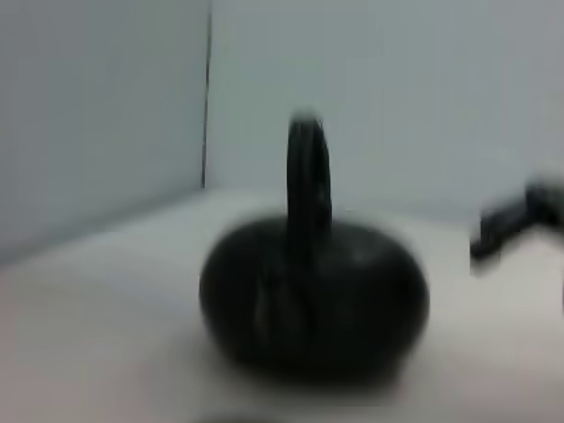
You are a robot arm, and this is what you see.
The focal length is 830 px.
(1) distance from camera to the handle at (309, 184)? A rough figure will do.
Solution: Around 0.45 m.
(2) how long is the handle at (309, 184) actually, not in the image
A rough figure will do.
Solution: 0.08 m or so.
